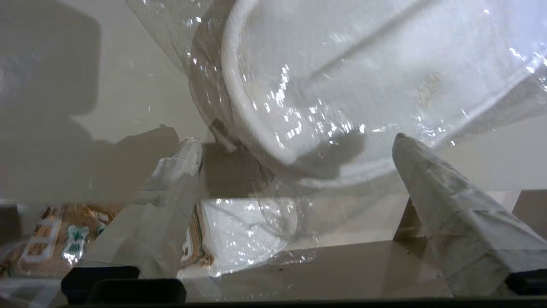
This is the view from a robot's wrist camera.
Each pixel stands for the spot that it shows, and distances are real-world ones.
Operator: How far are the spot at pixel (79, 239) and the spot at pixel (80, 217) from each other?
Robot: 2.4 cm
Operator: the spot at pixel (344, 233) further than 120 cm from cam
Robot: No
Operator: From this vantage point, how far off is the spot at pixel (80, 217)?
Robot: 29.8 cm
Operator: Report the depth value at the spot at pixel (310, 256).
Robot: 47.8 cm
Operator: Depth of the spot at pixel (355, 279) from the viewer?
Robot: 43.8 cm
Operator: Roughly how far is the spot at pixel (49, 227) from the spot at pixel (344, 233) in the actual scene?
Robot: 44.1 cm
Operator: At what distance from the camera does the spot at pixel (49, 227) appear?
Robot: 28.5 cm
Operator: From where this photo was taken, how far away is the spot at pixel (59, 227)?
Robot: 28.8 cm
